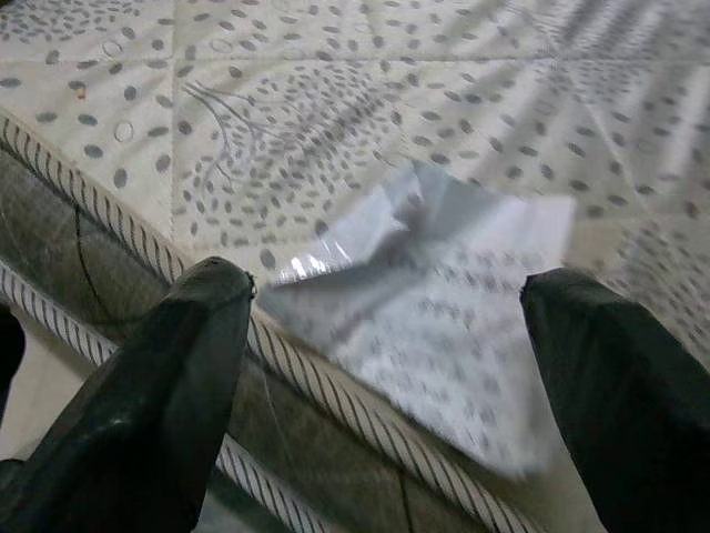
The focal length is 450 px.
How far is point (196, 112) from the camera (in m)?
0.196
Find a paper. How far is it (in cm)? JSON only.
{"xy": [405, 291], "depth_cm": 14.7}
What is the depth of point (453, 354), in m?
0.134
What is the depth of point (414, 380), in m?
0.134
